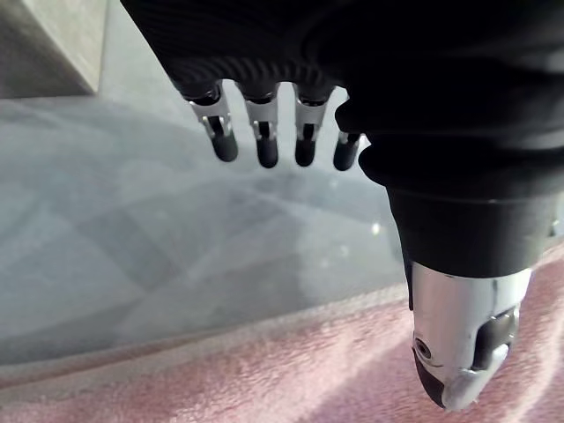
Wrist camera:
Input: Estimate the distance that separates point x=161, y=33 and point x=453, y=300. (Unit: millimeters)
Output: Roughly 91 millimeters in a straight line.
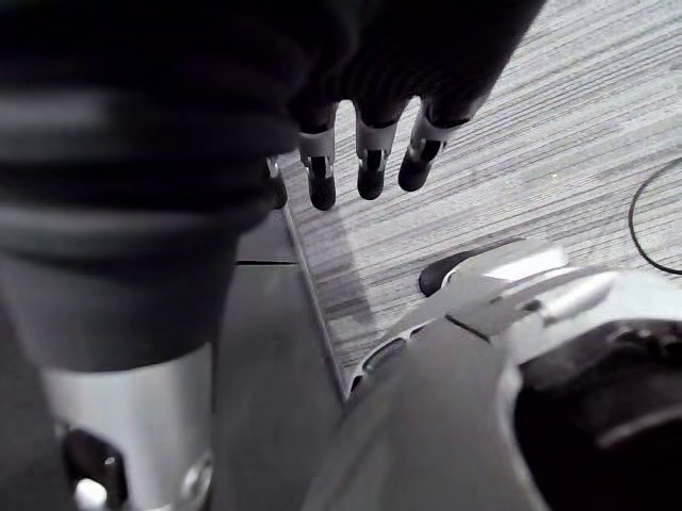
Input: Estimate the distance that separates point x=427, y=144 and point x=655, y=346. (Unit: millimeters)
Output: Roughly 110 millimeters in a straight line.
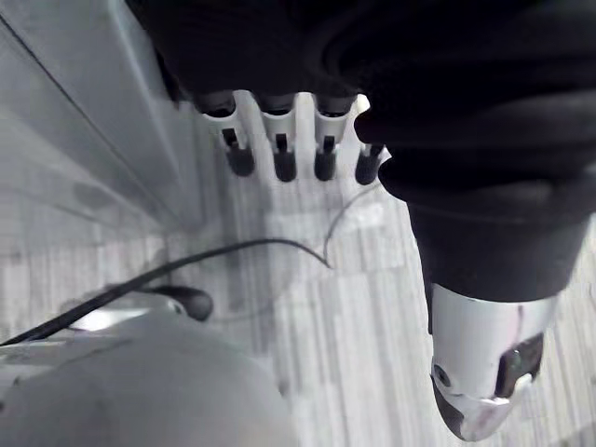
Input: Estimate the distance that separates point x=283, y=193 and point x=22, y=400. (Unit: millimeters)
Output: Roughly 529 millimeters in a straight line.
